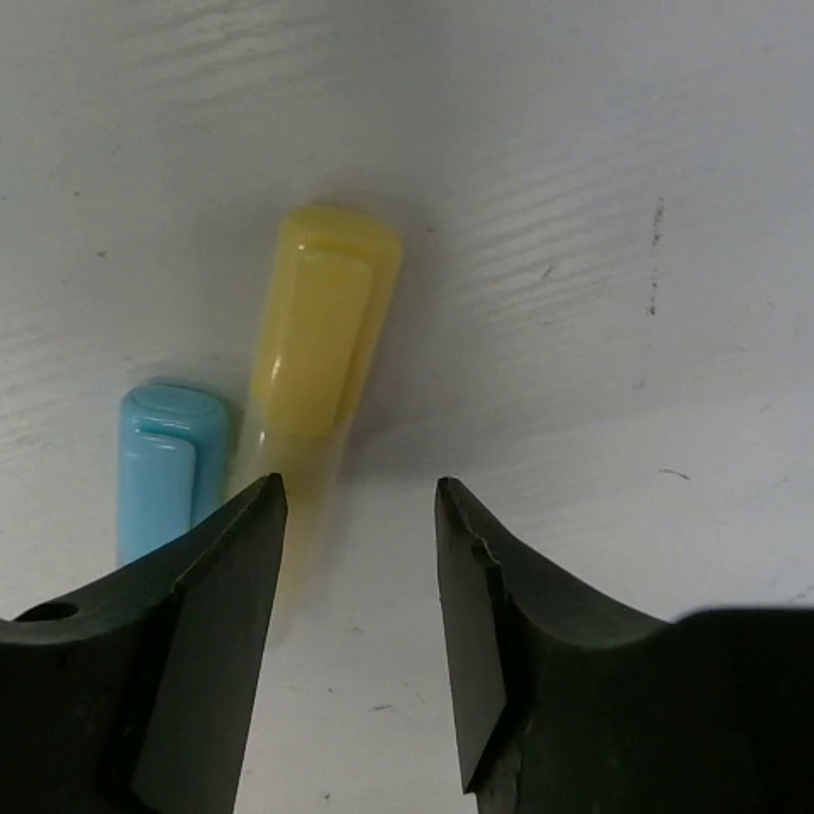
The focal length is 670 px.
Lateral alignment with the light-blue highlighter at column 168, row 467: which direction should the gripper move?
left
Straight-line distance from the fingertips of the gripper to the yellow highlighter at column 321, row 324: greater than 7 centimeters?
no
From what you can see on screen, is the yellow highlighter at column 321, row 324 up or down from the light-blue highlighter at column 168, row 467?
up
